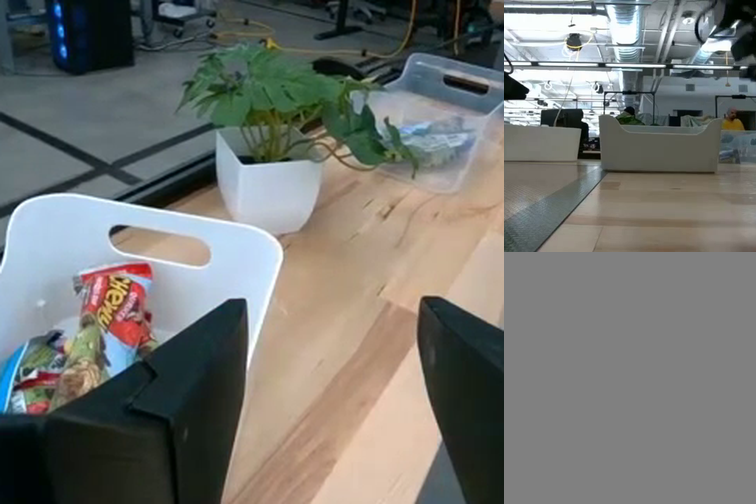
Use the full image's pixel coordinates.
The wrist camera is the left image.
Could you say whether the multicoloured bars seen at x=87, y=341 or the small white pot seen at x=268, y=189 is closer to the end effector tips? The multicoloured bars.
